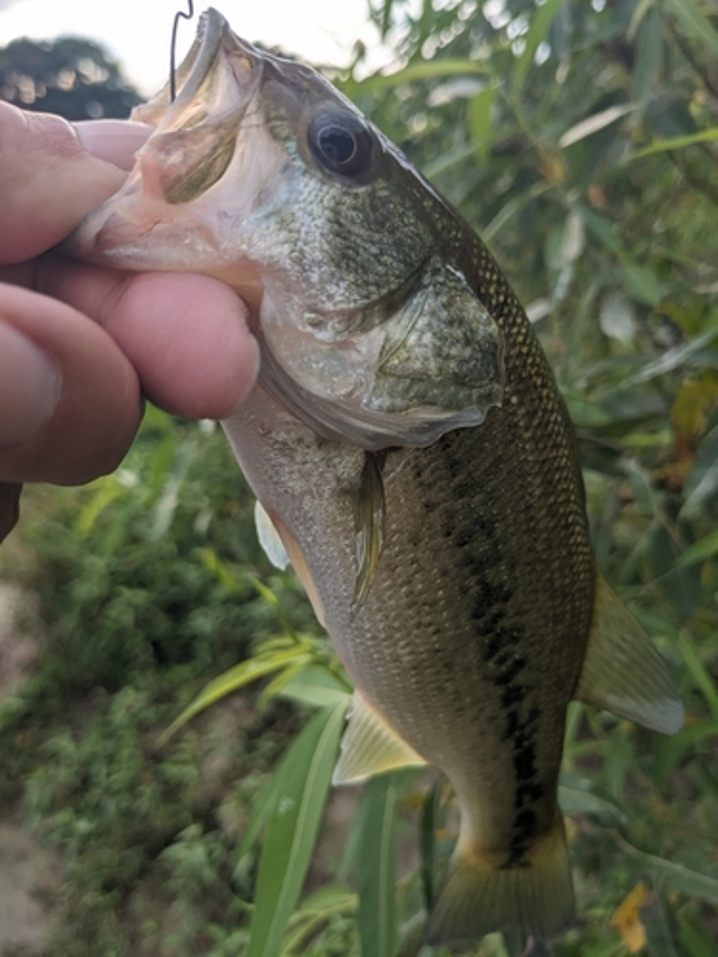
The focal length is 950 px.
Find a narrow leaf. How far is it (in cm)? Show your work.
Location: (236, 682)
Edges: (159, 737), (299, 647)
Span in pixels = √((299 - 159)² + (737 - 647)²) = 166 px
Real span ≈ 5.0 cm
Depth = focal length · real span / span in pixels = 950 · 5.0 / 166 = 28.6 cm
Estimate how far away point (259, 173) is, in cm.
16.6
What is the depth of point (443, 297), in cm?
17.8
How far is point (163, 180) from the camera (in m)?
0.156
